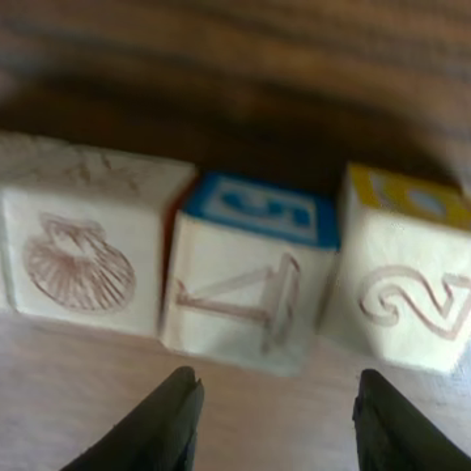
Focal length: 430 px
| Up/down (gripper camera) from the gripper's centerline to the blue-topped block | up |
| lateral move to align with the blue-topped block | left 0.5 cm |
